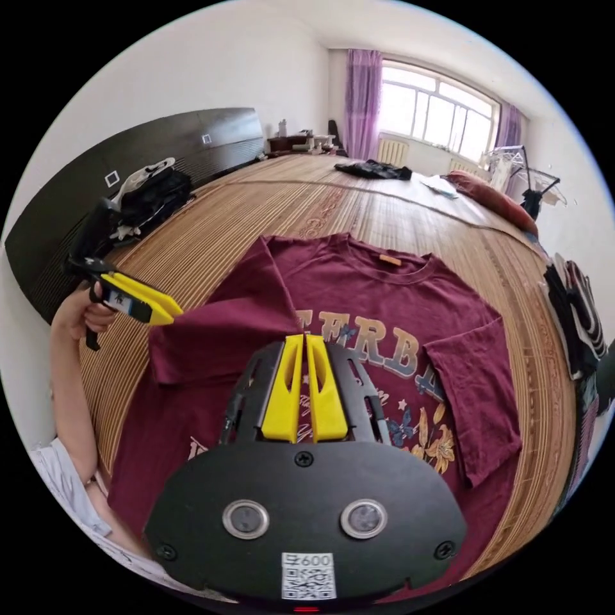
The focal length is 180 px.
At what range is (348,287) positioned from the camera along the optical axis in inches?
13.42

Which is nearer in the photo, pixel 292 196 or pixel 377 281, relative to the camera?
pixel 377 281

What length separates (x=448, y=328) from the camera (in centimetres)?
28.2

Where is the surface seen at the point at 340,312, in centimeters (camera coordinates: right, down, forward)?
(6.0, -0.8, 31.1)

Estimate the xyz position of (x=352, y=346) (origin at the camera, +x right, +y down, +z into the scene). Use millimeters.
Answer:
(72, 46, 274)

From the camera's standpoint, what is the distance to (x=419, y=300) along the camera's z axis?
0.320m

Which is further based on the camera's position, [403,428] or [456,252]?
[456,252]

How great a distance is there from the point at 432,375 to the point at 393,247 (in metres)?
0.330

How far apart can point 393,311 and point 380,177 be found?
1045 millimetres

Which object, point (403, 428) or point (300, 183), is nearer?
point (403, 428)

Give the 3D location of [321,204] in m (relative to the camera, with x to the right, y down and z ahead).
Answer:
(0.057, -0.402, 0.573)

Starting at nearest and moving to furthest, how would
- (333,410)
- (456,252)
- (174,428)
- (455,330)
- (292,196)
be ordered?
(333,410), (174,428), (455,330), (456,252), (292,196)

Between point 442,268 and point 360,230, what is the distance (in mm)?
245

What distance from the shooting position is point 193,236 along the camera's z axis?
507 millimetres

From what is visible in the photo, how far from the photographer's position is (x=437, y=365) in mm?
237

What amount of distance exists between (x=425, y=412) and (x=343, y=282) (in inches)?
10.75

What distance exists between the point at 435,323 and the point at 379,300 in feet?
0.400

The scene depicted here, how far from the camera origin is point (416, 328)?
287 millimetres

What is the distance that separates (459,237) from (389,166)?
107.9 centimetres

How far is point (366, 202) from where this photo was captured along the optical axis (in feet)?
1.925

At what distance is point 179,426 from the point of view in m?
0.201

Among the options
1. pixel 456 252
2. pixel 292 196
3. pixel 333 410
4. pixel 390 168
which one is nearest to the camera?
pixel 333 410

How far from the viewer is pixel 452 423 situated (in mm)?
189
